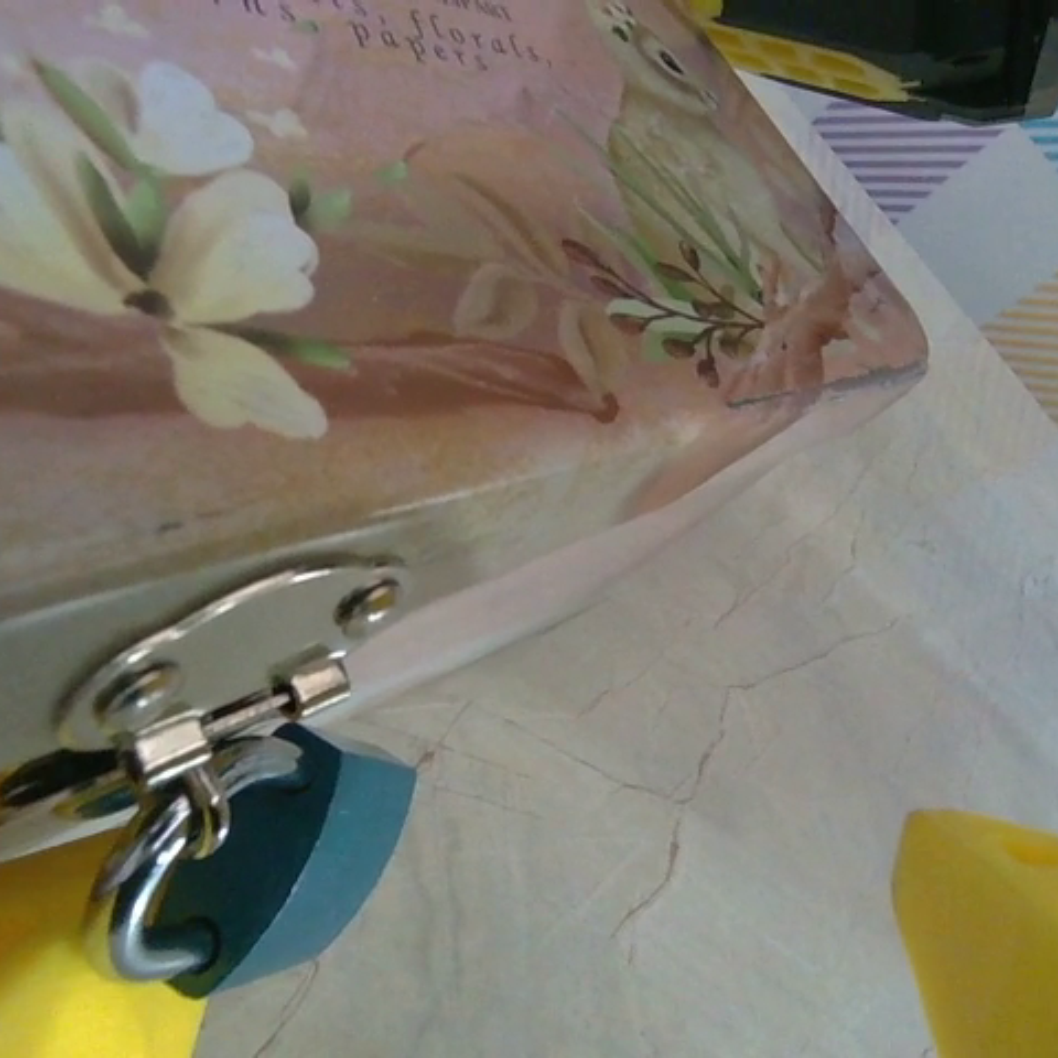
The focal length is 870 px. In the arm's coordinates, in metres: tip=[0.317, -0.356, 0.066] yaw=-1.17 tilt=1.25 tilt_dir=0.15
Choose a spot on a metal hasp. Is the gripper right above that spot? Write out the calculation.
Metal hasp: at (230, 662)
Spot straight below the gripper: (367, 957)
Gap right in the picture ≈ -0.042 m
Gap up in the picture ≈ 0.000 m
Picture right, in the arm's axes = (cos(yaw), sin(yaw)) = (cos(-1.17), sin(-1.17)) = (0.390, -0.921)
Picture up, in the arm's axes = (-sin(yaw), cos(yaw)) = (0.921, 0.390)
Move = gap right * picture right + gap up * picture up = -0.042 * (0.390, -0.921) + 0.000 * (0.921, 0.390) = (-0.016, 0.039) m
Target = tip + move = (0.317, -0.356) + (-0.016, 0.039) = (0.301, -0.317) m
Length of the move = sqrt((-0.016)^2 + 0.039^2) = 0.042 m
Lined up (within 0.02 m)? 0.042 >= 0.02, so no
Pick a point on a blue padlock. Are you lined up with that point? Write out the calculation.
Blue padlock: at (281, 865)
Spot straight below the gripper: (367, 957)
Gap right in the picture ≈ -0.030 m
Gap up in the picture ≈ -0.006 m (measured parallel to the ground, though from here the point appears above the landing spot)
Picture right, in the arm's axes = (cos(yaw), sin(yaw)) = (cos(-1.17), sin(-1.17)) = (0.390, -0.921)
Picture up, in the arm's axes = (-sin(yaw), cos(yaw)) = (0.921, 0.390)
Move = gap right * picture right + gap up * picture up = -0.030 * (0.390, -0.921) + (-0.006) * (0.921, 0.390) = (-0.017, 0.025) m
Target = tip + move = (0.317, -0.356) + (-0.017, 0.025) = (0.300, -0.331) m
Length of the move = sqrt((-0.017)^2 + 0.025^2) = 0.030 m
Lined up (within 0.02 m)? 0.030 >= 0.02, so no
